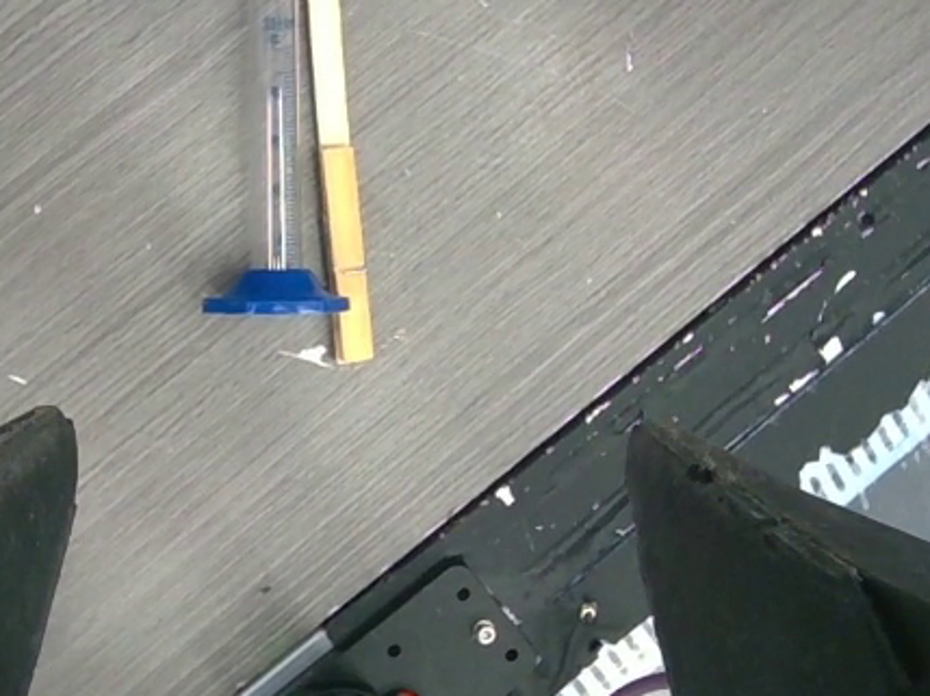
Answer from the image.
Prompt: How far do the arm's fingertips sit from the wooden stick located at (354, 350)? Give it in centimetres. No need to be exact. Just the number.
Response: 24

